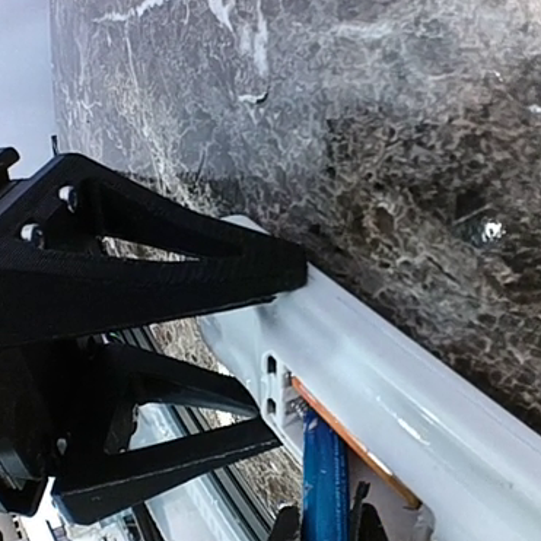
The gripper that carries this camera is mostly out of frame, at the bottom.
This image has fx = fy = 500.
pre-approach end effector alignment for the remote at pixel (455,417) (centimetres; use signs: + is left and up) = [-2.2, 3.0]
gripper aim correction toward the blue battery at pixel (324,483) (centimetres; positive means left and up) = [0.0, 0.4]
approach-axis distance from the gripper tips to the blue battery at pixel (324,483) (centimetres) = 0.9
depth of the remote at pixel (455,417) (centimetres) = 8.1
